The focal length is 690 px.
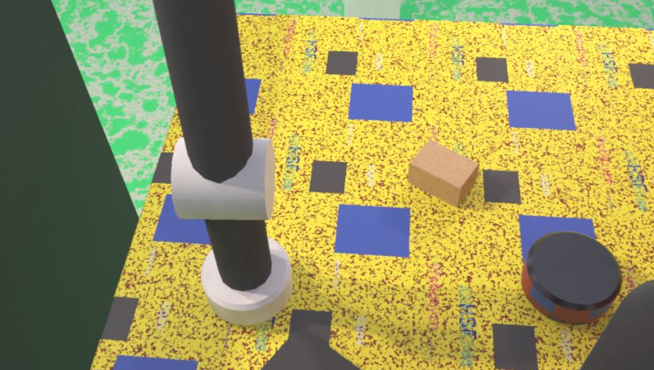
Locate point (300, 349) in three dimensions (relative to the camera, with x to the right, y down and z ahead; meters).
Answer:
(-0.023, 0.144, 0.605)

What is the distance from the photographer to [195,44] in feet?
1.372

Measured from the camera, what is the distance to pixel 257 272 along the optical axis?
604 mm

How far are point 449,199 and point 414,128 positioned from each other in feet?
0.369

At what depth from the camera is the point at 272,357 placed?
60.1cm

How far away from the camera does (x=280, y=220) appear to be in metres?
0.712

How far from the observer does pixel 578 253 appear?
63.6 cm

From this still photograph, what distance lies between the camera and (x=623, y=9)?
7.761 ft

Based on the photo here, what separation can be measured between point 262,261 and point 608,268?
31.2 centimetres

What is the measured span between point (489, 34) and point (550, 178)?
0.244m

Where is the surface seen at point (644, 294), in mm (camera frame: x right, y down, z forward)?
(170, 59, 368)

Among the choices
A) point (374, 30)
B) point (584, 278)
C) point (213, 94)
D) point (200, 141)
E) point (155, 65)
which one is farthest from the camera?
point (155, 65)

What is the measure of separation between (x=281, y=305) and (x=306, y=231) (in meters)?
0.094

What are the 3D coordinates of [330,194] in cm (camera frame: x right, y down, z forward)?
(0.3, 1.0, 73.1)

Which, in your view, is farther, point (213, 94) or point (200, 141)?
point (200, 141)

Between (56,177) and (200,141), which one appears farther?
(56,177)

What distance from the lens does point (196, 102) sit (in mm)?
451

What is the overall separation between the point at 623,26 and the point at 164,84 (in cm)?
152.8

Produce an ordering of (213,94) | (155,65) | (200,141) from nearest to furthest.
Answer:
(213,94)
(200,141)
(155,65)

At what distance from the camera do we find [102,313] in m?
1.201

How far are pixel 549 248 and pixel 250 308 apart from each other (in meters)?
0.281

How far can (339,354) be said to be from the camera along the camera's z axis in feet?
1.971
